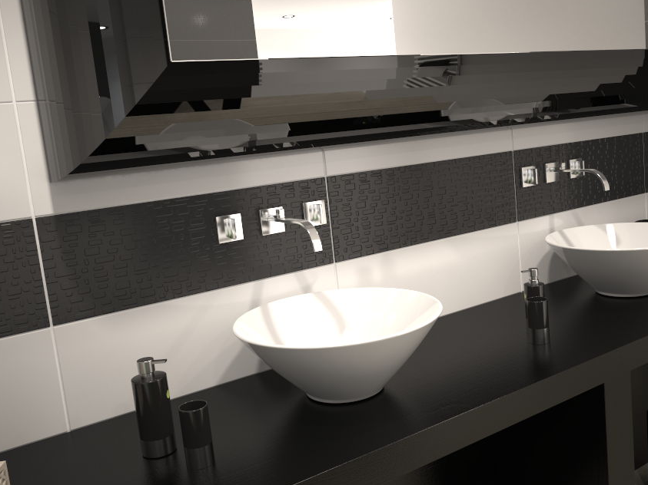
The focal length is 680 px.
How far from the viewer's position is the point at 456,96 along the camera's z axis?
210 centimetres

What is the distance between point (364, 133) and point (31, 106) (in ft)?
2.93

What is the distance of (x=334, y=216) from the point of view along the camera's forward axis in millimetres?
2172

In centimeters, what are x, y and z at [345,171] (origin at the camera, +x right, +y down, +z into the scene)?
(7, -23, 218)

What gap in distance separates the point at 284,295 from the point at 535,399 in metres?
0.79

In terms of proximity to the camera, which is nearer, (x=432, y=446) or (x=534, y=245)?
(x=432, y=446)

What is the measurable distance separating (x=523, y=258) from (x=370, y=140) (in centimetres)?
95

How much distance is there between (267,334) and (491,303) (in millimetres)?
1012

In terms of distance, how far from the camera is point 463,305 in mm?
2505

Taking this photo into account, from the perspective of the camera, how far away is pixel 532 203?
8.75 feet

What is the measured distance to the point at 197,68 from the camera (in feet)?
5.33

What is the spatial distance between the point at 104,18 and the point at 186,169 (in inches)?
19.1

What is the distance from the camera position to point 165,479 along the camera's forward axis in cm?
147

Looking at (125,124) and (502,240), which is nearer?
(125,124)

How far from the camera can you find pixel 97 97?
155 centimetres

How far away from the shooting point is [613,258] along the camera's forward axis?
228 cm

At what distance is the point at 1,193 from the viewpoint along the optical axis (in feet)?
5.43

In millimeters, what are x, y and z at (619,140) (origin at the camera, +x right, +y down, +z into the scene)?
(1293, -446, 2937)

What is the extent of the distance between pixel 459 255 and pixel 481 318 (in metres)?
0.25

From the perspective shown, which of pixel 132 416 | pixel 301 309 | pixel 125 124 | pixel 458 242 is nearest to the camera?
pixel 125 124

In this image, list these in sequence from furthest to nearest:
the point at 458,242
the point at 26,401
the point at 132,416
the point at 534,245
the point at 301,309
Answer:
1. the point at 534,245
2. the point at 458,242
3. the point at 301,309
4. the point at 132,416
5. the point at 26,401

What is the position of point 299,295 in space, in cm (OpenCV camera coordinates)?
(-7, 16, 207)

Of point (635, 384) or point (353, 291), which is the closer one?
point (353, 291)
